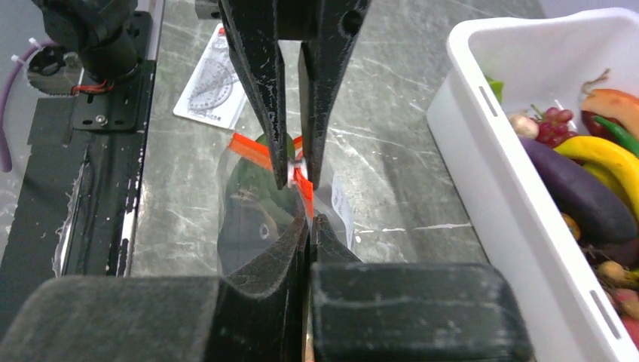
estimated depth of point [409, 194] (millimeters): 436
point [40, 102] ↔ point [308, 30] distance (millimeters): 440
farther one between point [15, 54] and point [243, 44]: point [15, 54]
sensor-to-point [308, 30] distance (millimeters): 124
